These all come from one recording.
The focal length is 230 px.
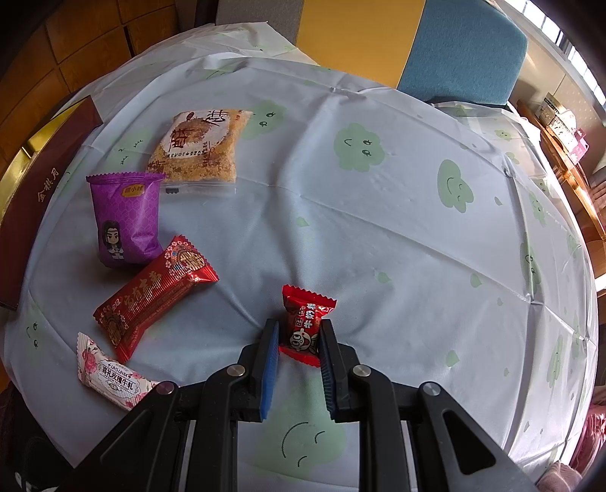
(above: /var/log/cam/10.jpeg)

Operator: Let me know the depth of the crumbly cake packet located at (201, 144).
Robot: around 14.1 cm
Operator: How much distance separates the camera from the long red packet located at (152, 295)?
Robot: around 10.4 cm
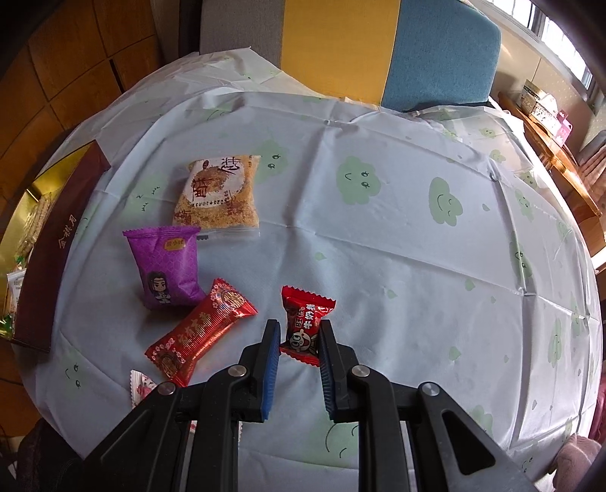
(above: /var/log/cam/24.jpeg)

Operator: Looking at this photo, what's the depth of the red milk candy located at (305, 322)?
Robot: around 11.3 cm
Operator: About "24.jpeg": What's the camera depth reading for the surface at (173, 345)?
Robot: around 12.7 cm
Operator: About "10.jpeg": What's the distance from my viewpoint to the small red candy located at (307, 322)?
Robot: around 11.3 cm
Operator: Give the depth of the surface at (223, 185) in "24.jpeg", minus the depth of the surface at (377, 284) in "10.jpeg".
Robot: 4.3 cm
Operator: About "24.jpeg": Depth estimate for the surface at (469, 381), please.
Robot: around 13.2 cm
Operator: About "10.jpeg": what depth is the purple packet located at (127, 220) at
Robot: around 10.0 cm
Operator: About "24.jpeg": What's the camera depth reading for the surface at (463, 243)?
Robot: around 18.5 cm
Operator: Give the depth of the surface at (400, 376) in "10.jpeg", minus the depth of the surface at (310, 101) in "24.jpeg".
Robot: -16.0 cm
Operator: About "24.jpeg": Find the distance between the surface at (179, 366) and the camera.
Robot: around 12.5 cm
